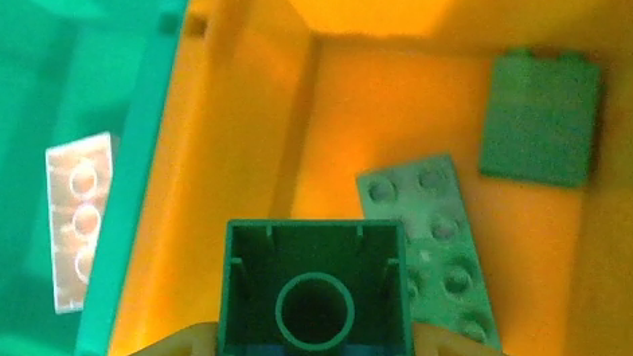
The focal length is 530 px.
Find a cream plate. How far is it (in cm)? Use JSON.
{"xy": [78, 225], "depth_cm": 20.2}
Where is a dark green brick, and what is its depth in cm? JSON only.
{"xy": [312, 308], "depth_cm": 9.1}
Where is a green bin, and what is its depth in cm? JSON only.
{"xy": [2, 10], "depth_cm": 20.4}
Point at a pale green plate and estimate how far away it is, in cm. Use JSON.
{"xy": [437, 239], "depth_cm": 16.2}
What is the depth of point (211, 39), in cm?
13.3
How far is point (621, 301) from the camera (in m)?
0.116
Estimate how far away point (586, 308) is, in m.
0.150
